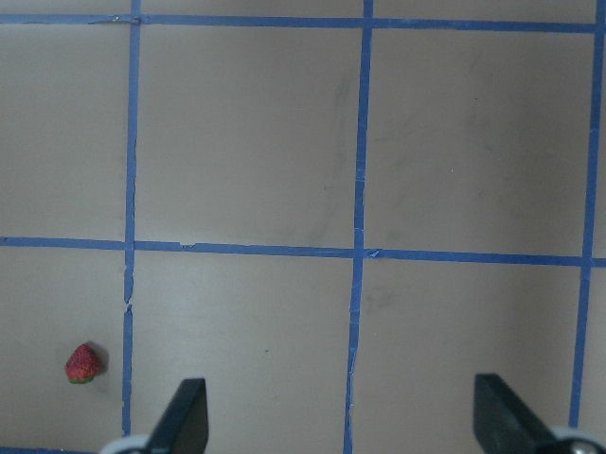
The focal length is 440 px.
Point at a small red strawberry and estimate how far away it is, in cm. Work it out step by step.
Pixel: (82, 364)
Edges: (71, 355), (93, 377)
Apparent size = √((93 − 71)² + (377 − 355)²) = 31 px
Real size ≈ 3.3 cm
Distance = focal length × real size ÷ apparent size = 440 × 3.3 ÷ 31 = 46.8 cm
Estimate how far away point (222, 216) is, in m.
0.467
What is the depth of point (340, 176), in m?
0.461
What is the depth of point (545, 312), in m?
0.462
